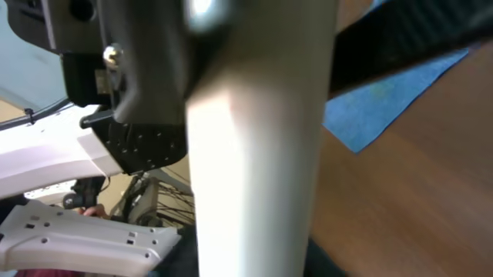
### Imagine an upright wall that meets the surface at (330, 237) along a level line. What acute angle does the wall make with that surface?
90°

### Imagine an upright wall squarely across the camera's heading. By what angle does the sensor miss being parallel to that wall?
29°

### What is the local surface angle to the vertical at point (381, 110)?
90°

